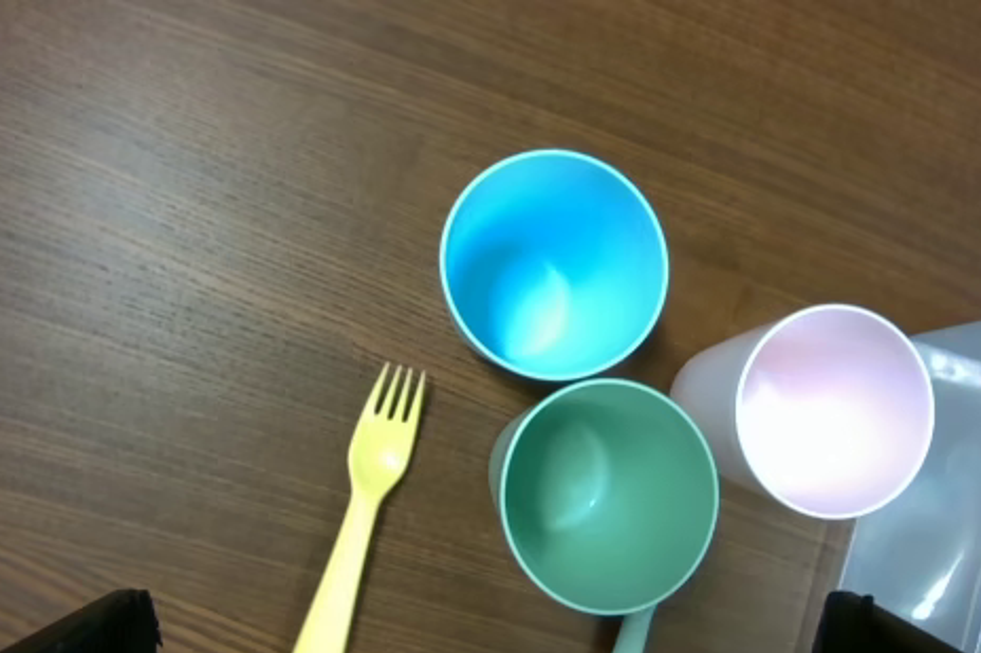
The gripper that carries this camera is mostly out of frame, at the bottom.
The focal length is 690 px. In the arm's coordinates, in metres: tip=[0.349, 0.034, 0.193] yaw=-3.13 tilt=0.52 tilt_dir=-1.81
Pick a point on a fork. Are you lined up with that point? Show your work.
Fork: at (387, 425)
Where the gripper would land: (419, 479)
Offset right in the picture ≈ -0.014 m
Offset up in the picture ≈ 0.023 m
Picture right, in the arm's axes = (cos(yaw), sin(yaw)) = (cos(-3.13), sin(-3.13)) = (-1.000, -0.012)
Picture up, in the arm's axes = (-sin(yaw), cos(yaw)) = (0.012, -1.000)
Move = offset right × picture right + offset up × picture up = -0.014 × (-1.000, -0.012) + 0.023 × (0.012, -1.000) = (0.014, -0.023) m
Goal = tip + move = (0.349, 0.034) + (0.014, -0.023) = (0.363, 0.011) m
Distance to move = √(0.014² + (-0.023)²) = 0.027 m
Lined up (within 0.02 m)? 0.027 ≥ 0.02, so no
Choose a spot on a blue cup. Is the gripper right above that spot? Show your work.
Blue cup: at (552, 235)
Where the gripper would land: (419, 479)
Offset right in the picture ≈ 0.053 m
Offset up in the picture ≈ 0.103 m
Picture right, in the arm's axes = (cos(yaw), sin(yaw)) = (cos(-3.13), sin(-3.13)) = (-1.000, -0.012)
Picture up, in the arm's axes = (-sin(yaw), cos(yaw)) = (0.012, -1.000)
Move = offset right × picture right + offset up × picture up = 0.053 × (-1.000, -0.012) + 0.103 × (0.012, -1.000) = (-0.052, -0.104) m
Goal = tip + move = (0.349, 0.034) + (-0.052, -0.104) = (0.297, -0.070) m
Distance to move = √((-0.052)² + (-0.104)²) = 0.116 m
Lined up (within 0.02 m)? 0.116 ≥ 0.02, so no
